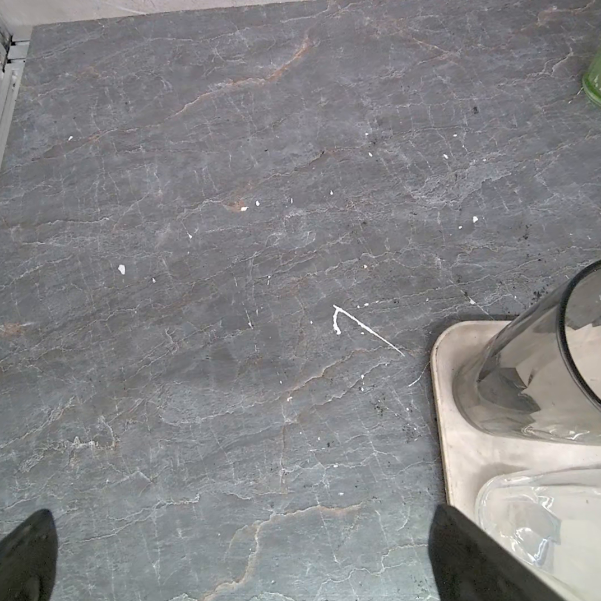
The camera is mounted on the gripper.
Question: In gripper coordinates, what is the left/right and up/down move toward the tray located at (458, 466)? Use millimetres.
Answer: Go 163 millimetres right and 131 millimetres down.

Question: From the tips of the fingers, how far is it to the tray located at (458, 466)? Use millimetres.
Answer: The gap is 254 millimetres.

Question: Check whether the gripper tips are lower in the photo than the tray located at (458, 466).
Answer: Yes.

